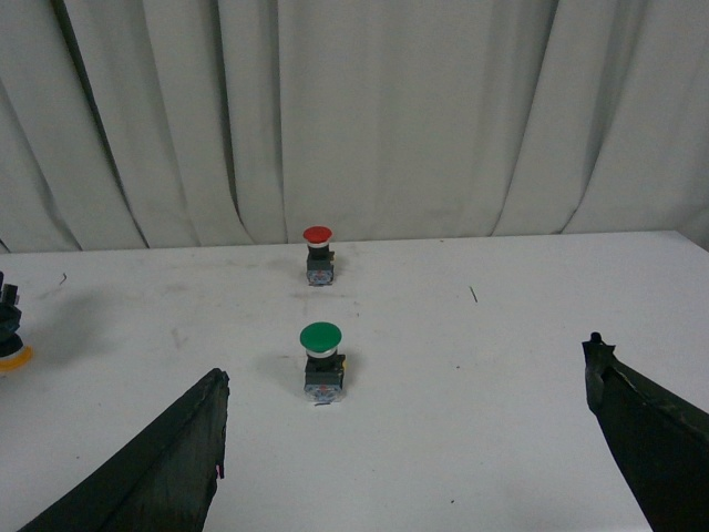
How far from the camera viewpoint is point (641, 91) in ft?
1.918

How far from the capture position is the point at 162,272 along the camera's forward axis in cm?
66.0

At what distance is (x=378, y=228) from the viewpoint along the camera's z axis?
0.708 meters

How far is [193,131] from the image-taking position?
59.0cm

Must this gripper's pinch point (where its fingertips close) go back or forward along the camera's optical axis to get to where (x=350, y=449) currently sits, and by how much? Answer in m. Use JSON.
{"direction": "forward", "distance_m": 0.290}

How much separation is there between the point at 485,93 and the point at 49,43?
55.4 cm

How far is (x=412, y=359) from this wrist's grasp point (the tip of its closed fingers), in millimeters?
397

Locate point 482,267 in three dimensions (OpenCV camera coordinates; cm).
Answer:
(18.6, -0.5, 64.7)

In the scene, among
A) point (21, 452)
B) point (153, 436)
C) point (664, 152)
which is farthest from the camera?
point (664, 152)

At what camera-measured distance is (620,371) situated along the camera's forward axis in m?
0.093

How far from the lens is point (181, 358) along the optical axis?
49.8 cm

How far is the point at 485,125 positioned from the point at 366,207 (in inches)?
8.19

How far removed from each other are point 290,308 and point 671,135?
1.941ft

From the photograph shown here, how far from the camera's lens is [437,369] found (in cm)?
47.2

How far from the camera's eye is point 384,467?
0.375 metres

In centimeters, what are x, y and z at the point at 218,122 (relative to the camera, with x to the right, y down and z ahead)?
(-18.4, -20.0, 59.2)

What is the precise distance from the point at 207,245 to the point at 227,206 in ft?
0.290

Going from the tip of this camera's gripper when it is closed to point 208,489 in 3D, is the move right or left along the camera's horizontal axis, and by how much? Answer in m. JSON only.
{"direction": "left", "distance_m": 0.038}

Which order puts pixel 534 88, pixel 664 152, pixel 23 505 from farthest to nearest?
pixel 664 152 → pixel 534 88 → pixel 23 505

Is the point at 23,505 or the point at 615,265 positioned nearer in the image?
the point at 23,505

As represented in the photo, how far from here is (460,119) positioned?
0.607m

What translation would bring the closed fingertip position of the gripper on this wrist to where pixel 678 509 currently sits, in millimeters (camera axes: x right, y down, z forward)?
(49, 19, -24)

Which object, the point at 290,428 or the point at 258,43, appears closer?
the point at 290,428

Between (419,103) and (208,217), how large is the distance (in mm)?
356

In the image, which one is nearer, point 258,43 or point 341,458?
point 341,458

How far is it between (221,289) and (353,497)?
35.7 cm

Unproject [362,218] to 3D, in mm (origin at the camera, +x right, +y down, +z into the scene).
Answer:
(11, -82, 695)
